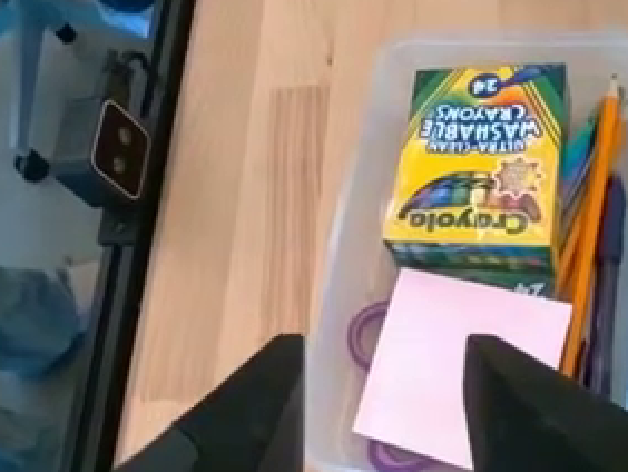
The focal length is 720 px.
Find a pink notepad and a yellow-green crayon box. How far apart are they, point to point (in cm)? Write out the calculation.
Pink notepad: pixel (444, 310), depth ≈ 31.6 cm
Yellow-green crayon box: pixel (475, 210), depth ≈ 30.9 cm
Gap in the image plane ≈ 4.5 cm
Depth gap = 31.6 − 30.9 = 0.7 cm
Total distance = √(gap in the image plane² + depth gap²) = √(4.5² + 0.7²) = 4.6 cm
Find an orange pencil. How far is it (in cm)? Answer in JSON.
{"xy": [589, 223], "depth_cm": 31.7}
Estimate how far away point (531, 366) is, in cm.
9.6
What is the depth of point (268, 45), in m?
0.425
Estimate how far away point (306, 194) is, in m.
0.381
